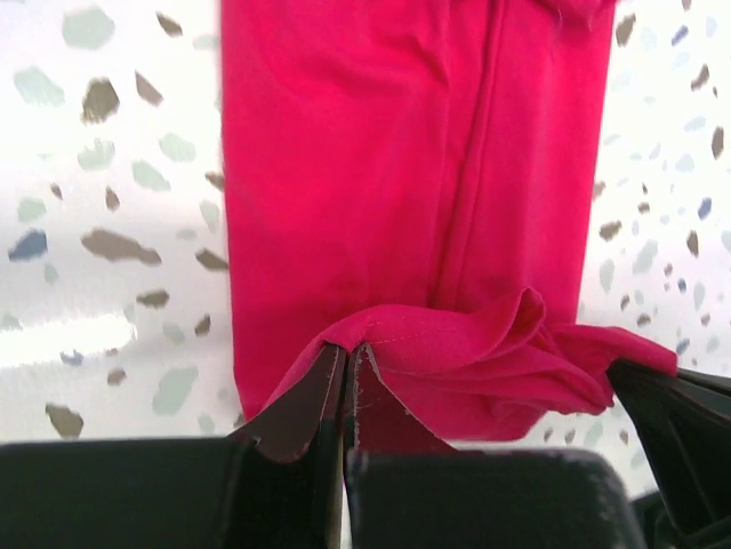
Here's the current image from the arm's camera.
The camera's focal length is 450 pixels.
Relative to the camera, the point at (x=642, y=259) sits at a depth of 30.3 centimeters.
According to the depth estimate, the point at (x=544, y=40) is 23.6 centimeters from the camera.
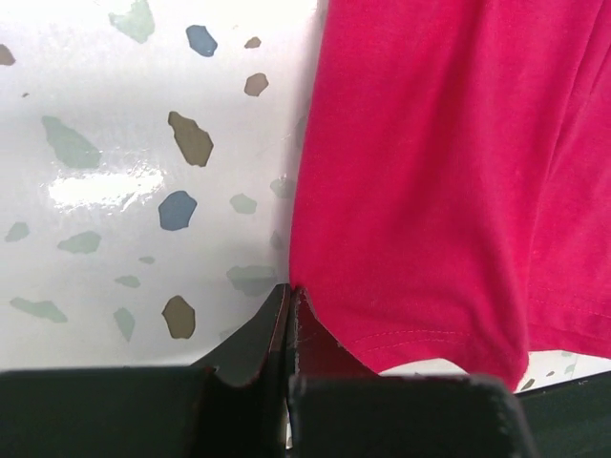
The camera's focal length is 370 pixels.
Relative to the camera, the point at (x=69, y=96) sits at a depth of 11.2 centimeters.
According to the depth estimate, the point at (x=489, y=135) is 14.0 centimeters from the camera.
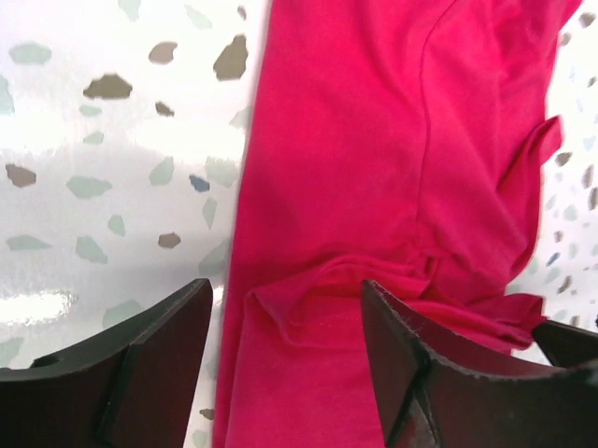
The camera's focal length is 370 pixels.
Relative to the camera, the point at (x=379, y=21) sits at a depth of 19.8 centimeters.
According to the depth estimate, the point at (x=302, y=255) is 19.9 centimeters from the camera.
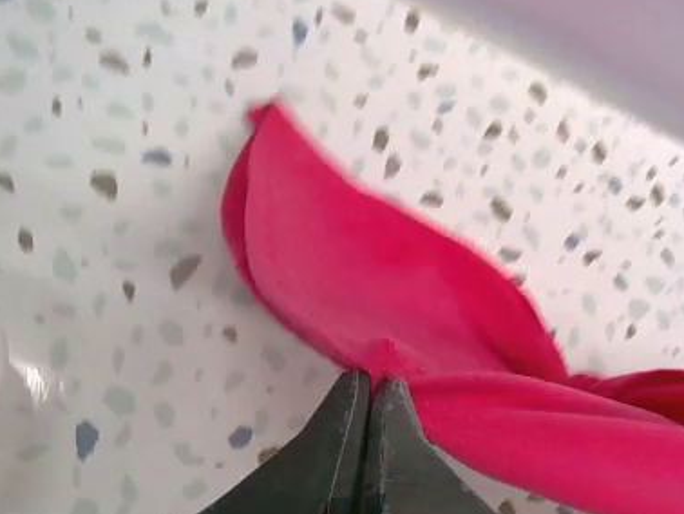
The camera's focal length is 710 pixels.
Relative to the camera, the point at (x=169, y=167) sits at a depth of 48.3 centimeters.
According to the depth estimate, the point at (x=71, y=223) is 45.1 centimeters from the camera.
